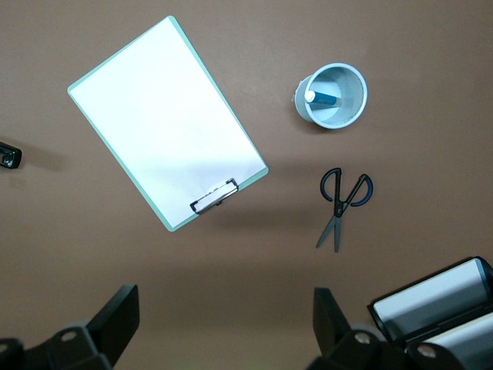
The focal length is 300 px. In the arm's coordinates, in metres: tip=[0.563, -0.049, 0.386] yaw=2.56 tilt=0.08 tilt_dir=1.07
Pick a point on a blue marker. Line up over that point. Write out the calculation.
Blue marker: pixel (312, 96)
Where the gripper would land: (238, 178)
Gap right in the picture ≈ 0.103 m
Gap up in the picture ≈ 0.130 m
Picture right, in the arm's axes = (cos(yaw), sin(yaw)) = (cos(2.56), sin(2.56)) = (-0.836, 0.549)
Picture up, in the arm's axes = (-sin(yaw), cos(yaw)) = (-0.549, -0.836)
Move = gap right × picture right + gap up × picture up = 0.103 × (-0.836, 0.549) + 0.130 × (-0.549, -0.836) = (-0.157, -0.052) m
Target = tip + move = (0.563, -0.049) + (-0.157, -0.052) = (0.406, -0.101) m
Distance to move = √((-0.157)² + (-0.052)²) = 0.165 m
Lined up before the move (within 0.02 m)? 0.165 ≥ 0.02, so no
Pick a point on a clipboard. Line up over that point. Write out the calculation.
Clipboard: pixel (151, 100)
Where the gripper would land: (238, 178)
Gap right in the picture ≈ -0.148 m
Gap up in the picture ≈ 0.138 m
Picture right, in the arm's axes = (cos(yaw), sin(yaw)) = (cos(2.56), sin(2.56)) = (-0.836, 0.549)
Picture up, in the arm's axes = (-sin(yaw), cos(yaw)) = (-0.549, -0.836)
Move = gap right × picture right + gap up × picture up = -0.148 × (-0.836, 0.549) + 0.138 × (-0.549, -0.836) = (0.048, -0.197) m
Target = tip + move = (0.563, -0.049) + (0.048, -0.197) = (0.611, -0.246) m
Distance to move = √(0.048² + (-0.197)²) = 0.203 m
Lined up before the move (within 0.02 m)? 0.203 ≥ 0.02, so no
